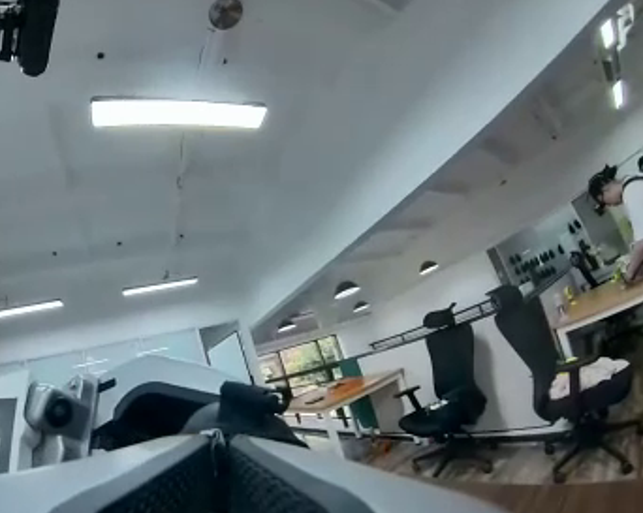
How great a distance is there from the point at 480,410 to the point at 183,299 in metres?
4.968

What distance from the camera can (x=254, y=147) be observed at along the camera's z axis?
3.378m

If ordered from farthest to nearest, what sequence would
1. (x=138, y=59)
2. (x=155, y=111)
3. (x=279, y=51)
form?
(x=279, y=51) → (x=138, y=59) → (x=155, y=111)

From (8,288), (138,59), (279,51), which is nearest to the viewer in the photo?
(138,59)

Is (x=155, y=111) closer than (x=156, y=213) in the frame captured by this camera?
Yes

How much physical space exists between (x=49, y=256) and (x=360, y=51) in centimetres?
483.7

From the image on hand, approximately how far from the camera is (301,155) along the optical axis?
360.7 cm

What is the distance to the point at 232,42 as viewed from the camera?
2.076 m

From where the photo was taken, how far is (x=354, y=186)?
10.053ft

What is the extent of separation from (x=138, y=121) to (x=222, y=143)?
5.457 feet

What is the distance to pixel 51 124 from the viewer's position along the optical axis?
1.739m

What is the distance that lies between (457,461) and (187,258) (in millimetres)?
4909

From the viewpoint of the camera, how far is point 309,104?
3.103m

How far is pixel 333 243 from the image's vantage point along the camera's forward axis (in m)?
3.411

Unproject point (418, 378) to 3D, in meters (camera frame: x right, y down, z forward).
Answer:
(0.921, 1.061, 2.507)

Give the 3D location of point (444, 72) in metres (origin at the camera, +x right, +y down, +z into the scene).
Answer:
(1.027, -1.422, 2.136)

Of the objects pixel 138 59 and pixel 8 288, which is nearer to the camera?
pixel 138 59

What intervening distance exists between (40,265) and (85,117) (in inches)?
112.65

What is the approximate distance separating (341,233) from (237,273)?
3.179m

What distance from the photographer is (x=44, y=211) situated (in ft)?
7.829

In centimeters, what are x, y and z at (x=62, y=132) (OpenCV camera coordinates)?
(-227.5, -130.2, 186.9)

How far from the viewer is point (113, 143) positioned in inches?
91.43

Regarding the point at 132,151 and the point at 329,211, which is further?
the point at 329,211
